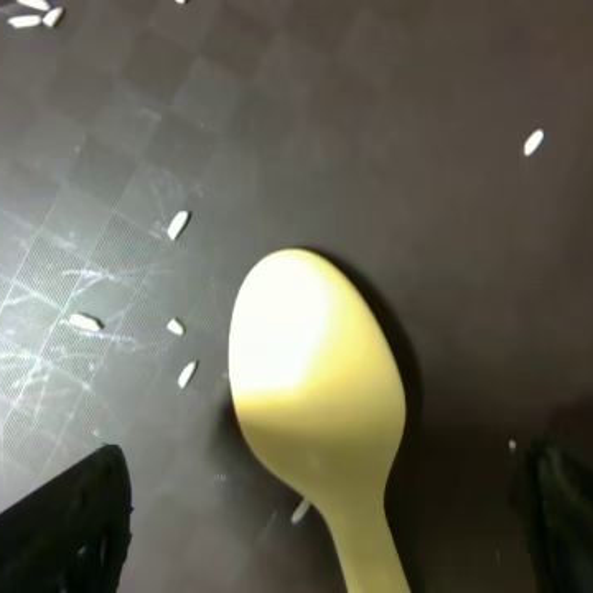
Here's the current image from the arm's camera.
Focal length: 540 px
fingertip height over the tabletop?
2.4 cm.

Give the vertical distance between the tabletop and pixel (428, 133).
0.0 cm.

